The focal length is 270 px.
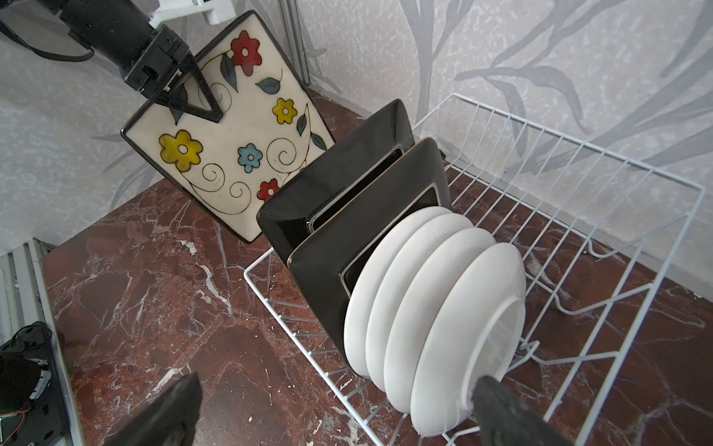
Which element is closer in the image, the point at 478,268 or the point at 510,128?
the point at 478,268

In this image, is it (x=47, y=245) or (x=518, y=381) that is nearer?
(x=518, y=381)

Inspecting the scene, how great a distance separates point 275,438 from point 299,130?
391 millimetres

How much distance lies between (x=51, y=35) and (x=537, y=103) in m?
0.792

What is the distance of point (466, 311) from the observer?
0.235 meters

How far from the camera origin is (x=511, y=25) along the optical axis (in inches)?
16.44

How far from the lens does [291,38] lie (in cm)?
71.7

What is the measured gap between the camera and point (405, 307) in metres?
0.238

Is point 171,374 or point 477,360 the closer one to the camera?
point 477,360

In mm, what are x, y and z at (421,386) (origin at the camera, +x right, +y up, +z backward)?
(53, -126, -229)

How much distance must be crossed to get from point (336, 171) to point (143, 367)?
0.397 meters

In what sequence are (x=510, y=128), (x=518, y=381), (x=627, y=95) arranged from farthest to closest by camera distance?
(x=510, y=128)
(x=627, y=95)
(x=518, y=381)

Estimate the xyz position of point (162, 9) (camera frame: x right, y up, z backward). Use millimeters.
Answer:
(-199, 205, -270)

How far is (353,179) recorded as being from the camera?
29.1cm

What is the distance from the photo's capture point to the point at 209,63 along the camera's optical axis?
0.320m

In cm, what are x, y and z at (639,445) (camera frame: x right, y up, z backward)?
(30.6, -22.6, -32.1)

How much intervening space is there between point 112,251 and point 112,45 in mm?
407

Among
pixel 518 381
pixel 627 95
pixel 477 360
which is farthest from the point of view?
pixel 627 95

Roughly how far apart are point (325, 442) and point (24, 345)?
49.4 centimetres

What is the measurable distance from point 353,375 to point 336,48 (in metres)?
0.657

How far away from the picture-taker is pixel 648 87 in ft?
1.193

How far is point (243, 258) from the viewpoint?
1.552ft

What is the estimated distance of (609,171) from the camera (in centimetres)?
43.7
